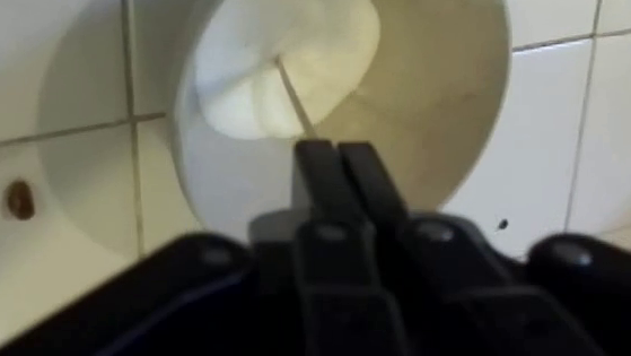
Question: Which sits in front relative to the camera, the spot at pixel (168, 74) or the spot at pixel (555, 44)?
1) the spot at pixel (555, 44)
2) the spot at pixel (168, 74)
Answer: 2)

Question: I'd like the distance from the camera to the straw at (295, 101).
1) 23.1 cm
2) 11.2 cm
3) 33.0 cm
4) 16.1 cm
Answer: 3)

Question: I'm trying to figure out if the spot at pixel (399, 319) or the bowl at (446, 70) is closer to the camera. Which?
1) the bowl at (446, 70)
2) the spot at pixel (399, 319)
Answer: 2)

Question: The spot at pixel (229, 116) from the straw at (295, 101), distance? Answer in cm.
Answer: 2.7 cm

